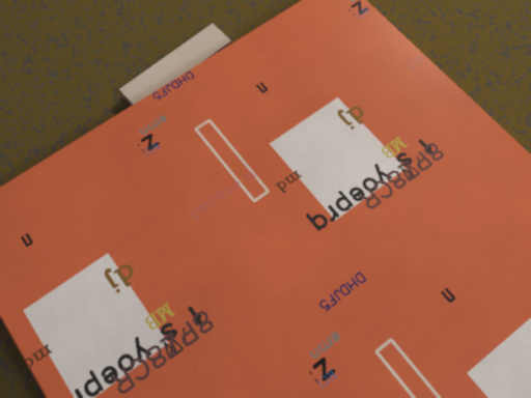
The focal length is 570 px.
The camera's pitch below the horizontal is 67 deg.
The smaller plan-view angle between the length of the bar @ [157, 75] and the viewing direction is 52 deg.
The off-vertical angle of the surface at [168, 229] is 90 deg.
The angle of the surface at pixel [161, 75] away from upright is 90 deg.
